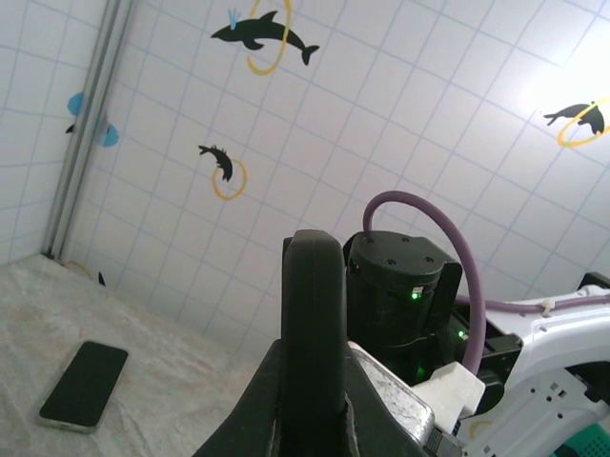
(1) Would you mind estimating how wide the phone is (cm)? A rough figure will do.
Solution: 7 cm wide.
